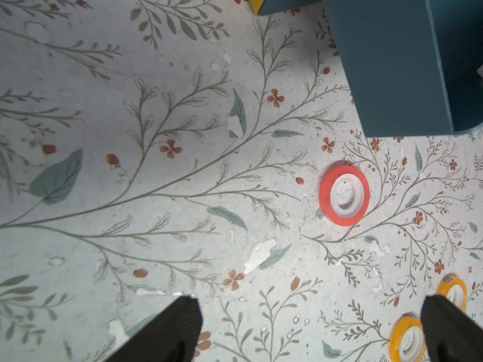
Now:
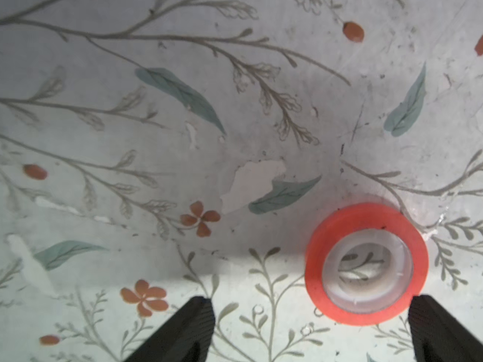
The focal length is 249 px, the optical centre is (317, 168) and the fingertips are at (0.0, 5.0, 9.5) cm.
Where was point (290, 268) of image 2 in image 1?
[280, 297]
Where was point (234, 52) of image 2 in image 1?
[253, 194]
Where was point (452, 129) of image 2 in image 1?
[341, 212]
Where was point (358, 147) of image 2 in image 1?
[306, 226]
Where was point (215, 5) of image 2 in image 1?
[245, 177]
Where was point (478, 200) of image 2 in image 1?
[356, 240]
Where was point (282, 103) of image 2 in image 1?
[273, 213]
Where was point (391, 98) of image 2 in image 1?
[317, 203]
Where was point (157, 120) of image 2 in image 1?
[215, 231]
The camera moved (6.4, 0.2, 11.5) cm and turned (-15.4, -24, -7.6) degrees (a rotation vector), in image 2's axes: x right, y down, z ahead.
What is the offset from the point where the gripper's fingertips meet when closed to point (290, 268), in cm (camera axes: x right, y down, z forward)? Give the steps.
Match in image 1: (280, 297)
Lens distortion: small
Corrected for the turn = (280, 297) rotated by (15.4, 24, 7.6) degrees = (374, 223)
Parallax in x = 374 − 290 = 84 px
Pixels from centre = 374 − 317 = 57 px
Depth = (focal length × move right − pixels from centre × move ahead) ÷ parallax = (249 × 6.4 − 57 × 11.5) ÷ 84 = (1593.6 − 655.5) ÷ 84 = 938.1 ÷ 84 = 11.2 cm
Right of the camera ≈ -1.2 cm
Down from the camera ≈ 4.2 cm
From the fingertips = (right, down, depth) − fingertips = (-1.2, 4.2, 11.2) − (0.0, 5.0, 9.5) = (-1.2, -0.8, 1.7) cm
Between the fingers? no
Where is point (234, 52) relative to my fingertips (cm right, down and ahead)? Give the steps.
Match in image 1: (253, 194)
Lens distortion: small
Corrected for the turn = (253, 194) rotated by (15.4, 24, 7.6) degrees = (361, 124)
Parallax in x = 361 − 234 = 127 px
Pixels from centre = 361 − 317 = 44 px
Depth = (focal length × move right − pixels from centre × move ahead) ÷ parallax = (249 × 6.4 − 44 × 11.5) ÷ 127 = (1593.6 − 506) ÷ 127 = 1087.6 ÷ 127 = 8.6 cm
Right of the camera ≈ -2.8 cm
Down from the camera ≈ -3.7 cm
From the fingertips = (right, down, depth) − fingertips = (-2.8, -3.7, 8.6) − (0.0, 5.0, 9.5) = (-2.8, -8.7, -0.9) cm
Between the fingers? no
